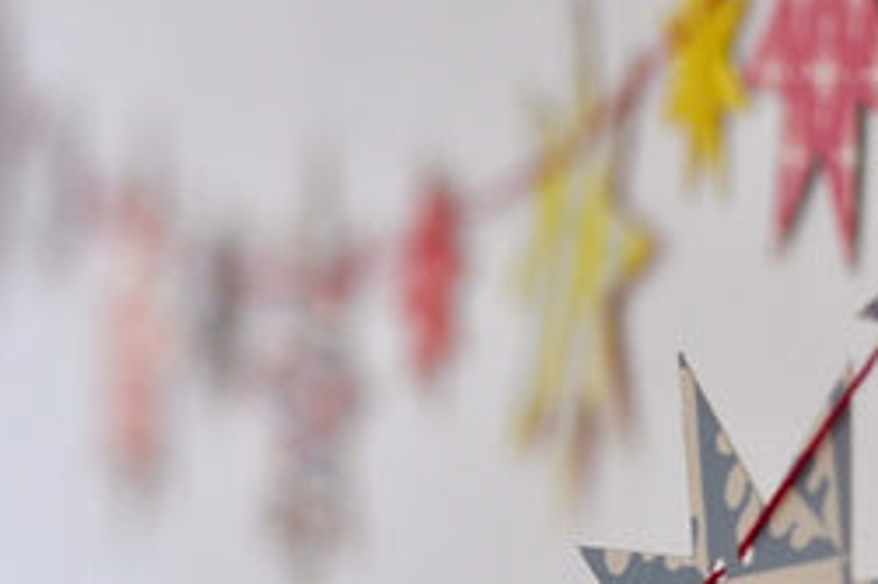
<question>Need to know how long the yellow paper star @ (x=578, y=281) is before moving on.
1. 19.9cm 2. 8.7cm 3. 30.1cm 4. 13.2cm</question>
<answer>2.</answer>
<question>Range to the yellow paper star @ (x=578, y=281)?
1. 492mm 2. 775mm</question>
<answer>2.</answer>
